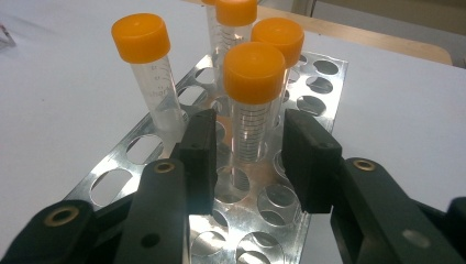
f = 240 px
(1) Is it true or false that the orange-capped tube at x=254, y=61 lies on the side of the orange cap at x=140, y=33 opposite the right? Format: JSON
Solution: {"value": "false"}
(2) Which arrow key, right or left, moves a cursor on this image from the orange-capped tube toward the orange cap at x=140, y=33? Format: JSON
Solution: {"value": "left"}
